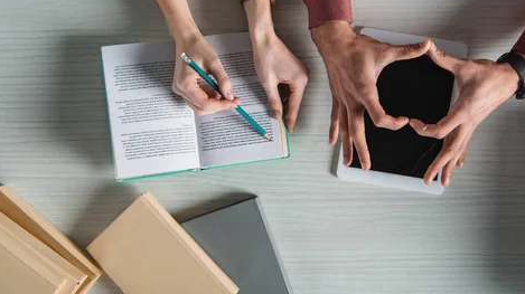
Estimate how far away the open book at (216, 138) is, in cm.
84.7
